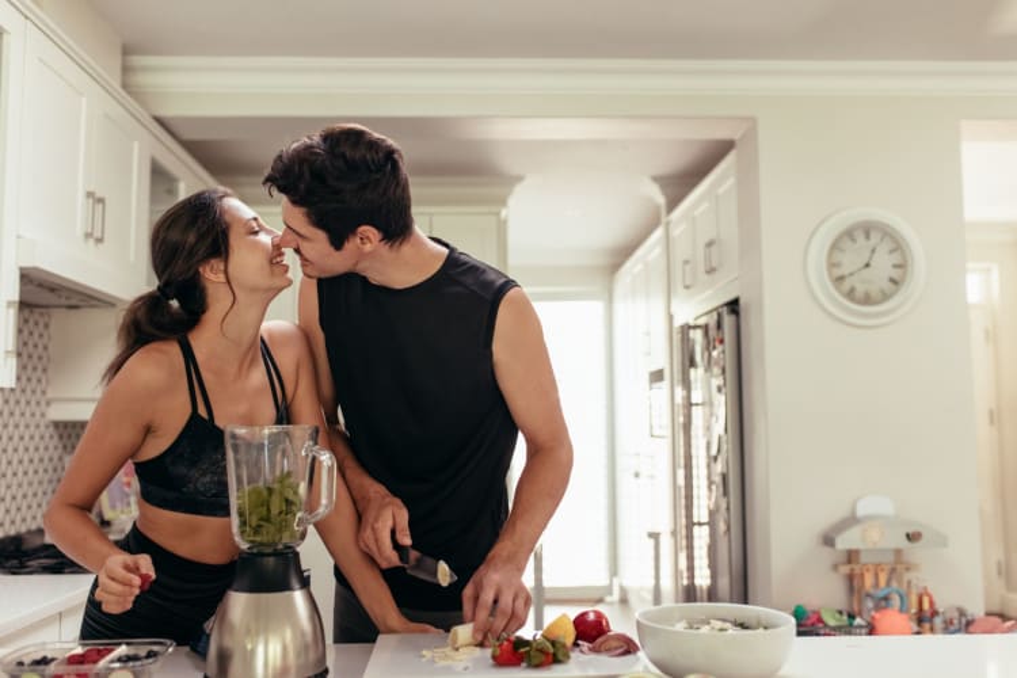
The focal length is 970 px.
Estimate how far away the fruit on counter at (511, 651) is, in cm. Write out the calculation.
Edges: (491, 654), (525, 654)
Actual size ≈ 4.1 cm
Apparent size = 525 − 491 = 34 px
Depth = focal length × actual size / apparent size = 970 × 4.1 / 34 = 117.0 cm
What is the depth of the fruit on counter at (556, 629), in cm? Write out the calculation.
Edges: (541, 631), (575, 631)
Actual size ≈ 4.4 cm
Apparent size = 575 − 541 = 34 px
Depth = focal length × actual size / apparent size = 970 × 4.4 / 34 = 125.5 cm
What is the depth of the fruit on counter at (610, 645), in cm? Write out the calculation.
Edges: (587, 647), (639, 647)
Actual size ≈ 6.7 cm
Apparent size = 639 − 587 = 52 px
Depth = focal length × actual size / apparent size = 970 × 6.7 / 52 = 125.0 cm
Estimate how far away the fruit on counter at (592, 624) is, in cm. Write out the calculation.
Edges: (573, 626), (610, 626)
Actual size ≈ 4.9 cm
Apparent size = 610 − 573 = 37 px
Depth = focal length × actual size / apparent size = 970 × 4.9 / 37 = 128.5 cm
